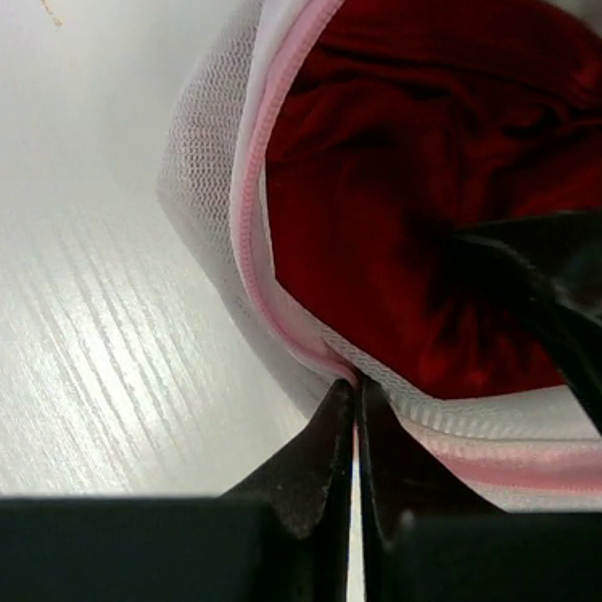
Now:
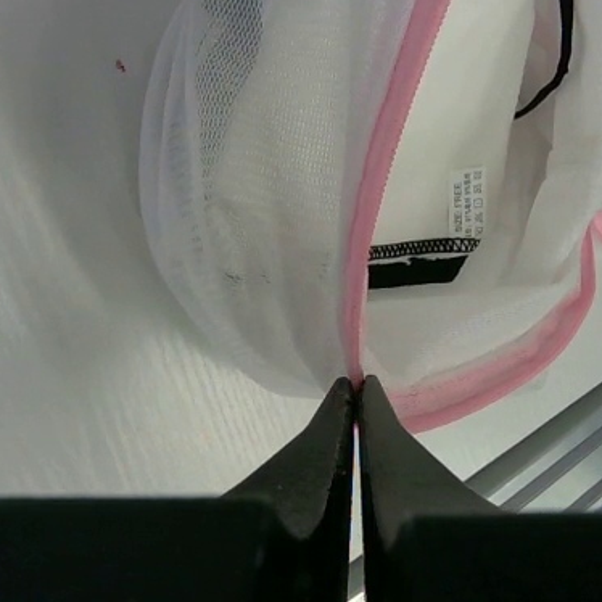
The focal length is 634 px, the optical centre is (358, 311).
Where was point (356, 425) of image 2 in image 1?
on the gripper
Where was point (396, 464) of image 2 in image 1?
on the gripper
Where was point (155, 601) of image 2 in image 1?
on the gripper
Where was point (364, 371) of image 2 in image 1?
moved
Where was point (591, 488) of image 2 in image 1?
out of view
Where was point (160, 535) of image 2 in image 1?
on the gripper
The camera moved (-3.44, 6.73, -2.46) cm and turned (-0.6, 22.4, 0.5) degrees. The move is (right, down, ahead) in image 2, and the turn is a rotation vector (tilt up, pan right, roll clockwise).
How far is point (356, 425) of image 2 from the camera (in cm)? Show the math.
In image 1: it moves with the camera, so can't triangulate
Depth ≈ 11.9 cm
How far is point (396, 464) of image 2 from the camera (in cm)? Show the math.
In image 1: it moves with the camera, so can't triangulate
Depth ≈ 9.4 cm
